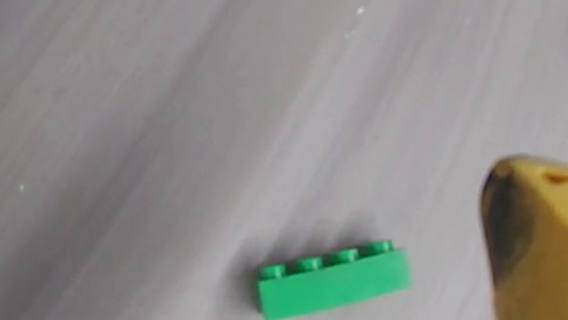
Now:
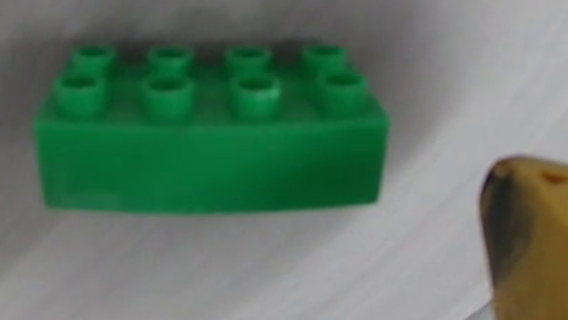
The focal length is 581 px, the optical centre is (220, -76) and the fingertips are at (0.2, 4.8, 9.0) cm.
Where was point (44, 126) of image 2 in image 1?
[261, 284]
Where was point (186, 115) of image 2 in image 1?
[322, 266]
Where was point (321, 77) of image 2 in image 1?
[377, 247]
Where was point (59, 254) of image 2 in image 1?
out of view
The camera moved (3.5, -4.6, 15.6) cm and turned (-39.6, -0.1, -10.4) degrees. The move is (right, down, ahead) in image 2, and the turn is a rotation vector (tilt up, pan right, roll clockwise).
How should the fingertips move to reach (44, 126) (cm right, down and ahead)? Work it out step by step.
In image 1: (261, 284)
Lens distortion: too large to triangulate
Depth by eye: about 9.3 cm
Right of the camera: about -3.1 cm
Down from the camera: about 3.5 cm
Offset = (right, down, depth) - fingertips = (-3.1, 3.5, 9.3) - (0.2, 4.8, 9.0) = (-3.3, -1.3, 0.3) cm
Between the fingers? maybe
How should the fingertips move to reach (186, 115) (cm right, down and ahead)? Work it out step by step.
In image 1: (322, 266)
Lens distortion: too large to triangulate
Depth by eye: about 9.7 cm
Right of the camera = (x - centre x) * depth / focal length = (186 - 220) * 9.7 / 581 = -0.6 cm
Down from the camera = (y - centre y) * depth / focal length = (115 - (-76)) * 9.7 / 581 = 3.2 cm
Offset = (right, down, depth) - fingertips = (-0.6, 3.2, 9.7) - (0.2, 4.8, 9.0) = (-0.8, -1.6, 0.7) cm
Between the fingers? maybe
